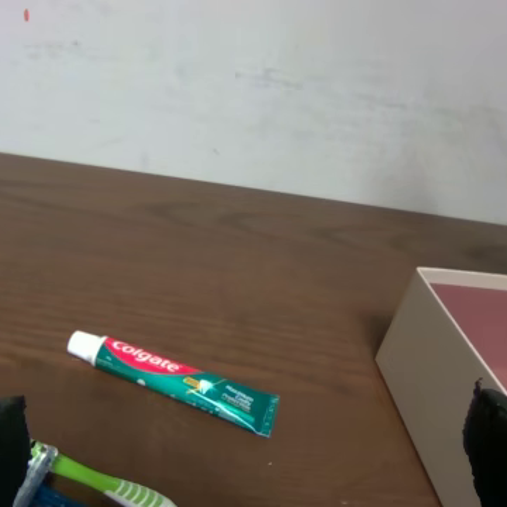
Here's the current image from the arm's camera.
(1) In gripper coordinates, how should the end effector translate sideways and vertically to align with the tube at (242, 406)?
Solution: right: 0.3 cm, down: 14.6 cm
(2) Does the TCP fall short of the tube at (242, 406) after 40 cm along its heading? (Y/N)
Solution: N
